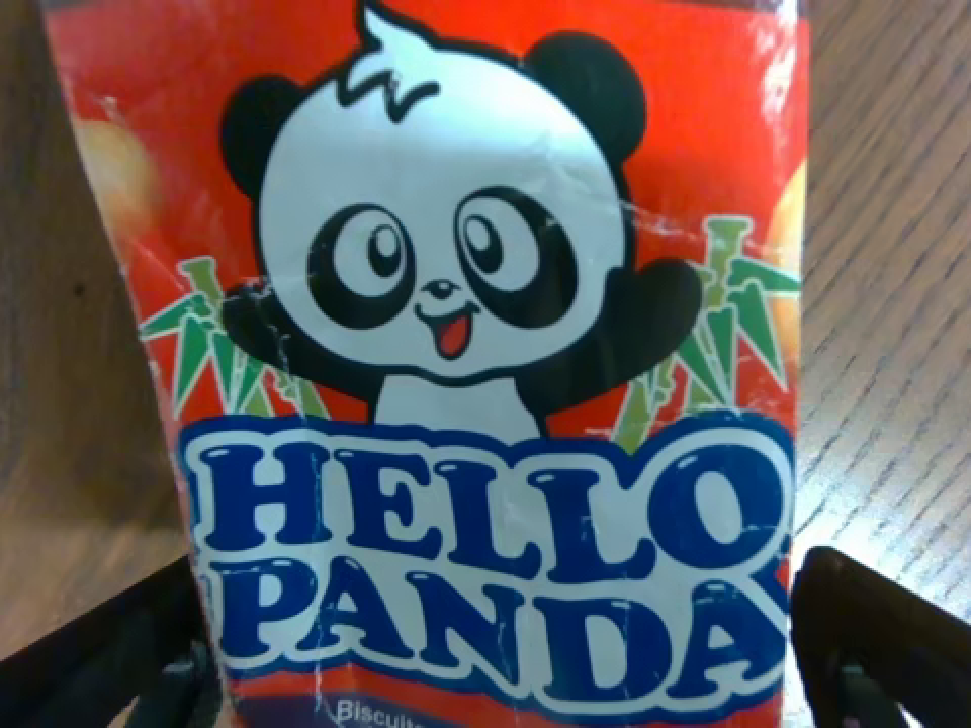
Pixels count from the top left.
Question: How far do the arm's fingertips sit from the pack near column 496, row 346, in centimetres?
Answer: Estimated at 5.6 cm.

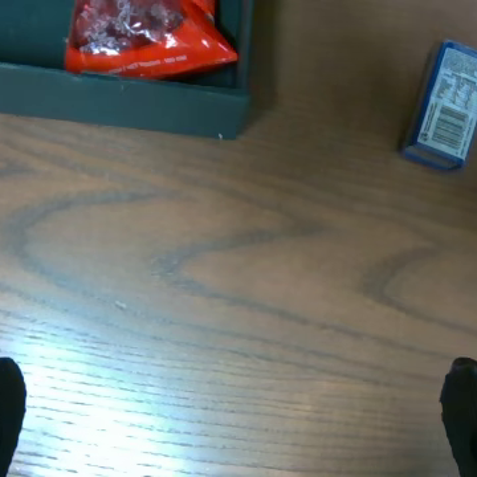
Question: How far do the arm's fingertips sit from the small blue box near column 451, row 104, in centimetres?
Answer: Estimated at 26.1 cm.

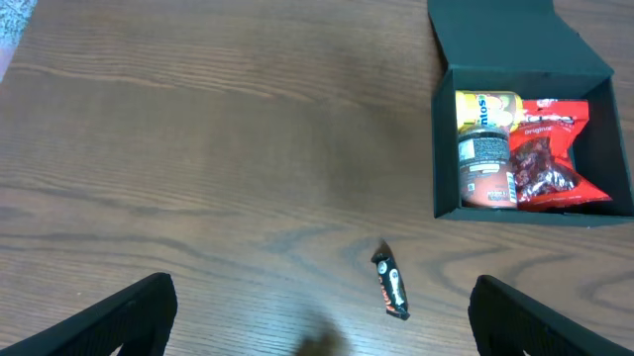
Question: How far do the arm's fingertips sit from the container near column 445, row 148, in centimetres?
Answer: Estimated at 36.9 cm.

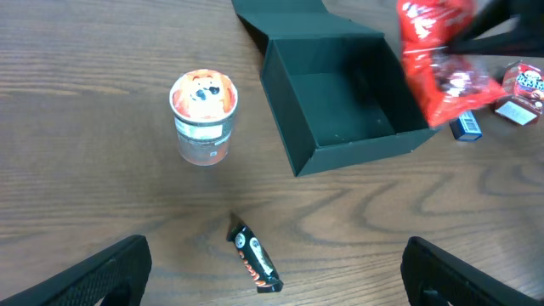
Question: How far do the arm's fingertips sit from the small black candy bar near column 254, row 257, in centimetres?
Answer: Estimated at 20.8 cm.

